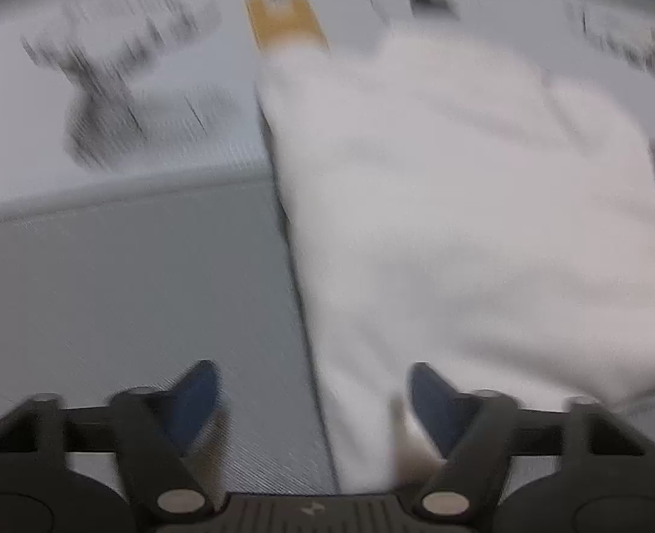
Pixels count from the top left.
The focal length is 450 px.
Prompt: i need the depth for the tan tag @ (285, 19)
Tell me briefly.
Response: The depth is 35 cm.

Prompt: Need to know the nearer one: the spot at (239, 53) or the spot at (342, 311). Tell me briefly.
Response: I'd say the spot at (342, 311).

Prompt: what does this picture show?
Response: it's a blurry view past a black gripper with blue-tipped fingers, looking at a piece of white fabric lying on a grey surface, with a white area with dark sketch-like drawings and a tan piece near the top.

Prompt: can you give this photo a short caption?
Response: a robot gripper reaching toward a white cloth on a grey and white surface.

